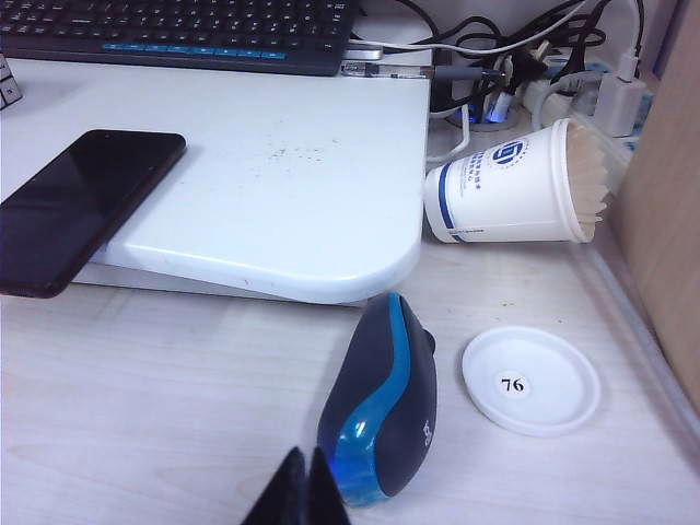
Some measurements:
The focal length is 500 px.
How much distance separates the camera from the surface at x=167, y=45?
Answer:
467 mm
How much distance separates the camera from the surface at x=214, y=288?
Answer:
297 mm
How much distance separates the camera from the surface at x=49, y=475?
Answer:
229 mm
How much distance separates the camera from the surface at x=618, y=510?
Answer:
216 mm
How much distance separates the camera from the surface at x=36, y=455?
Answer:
237 mm
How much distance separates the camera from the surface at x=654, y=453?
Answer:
235 mm
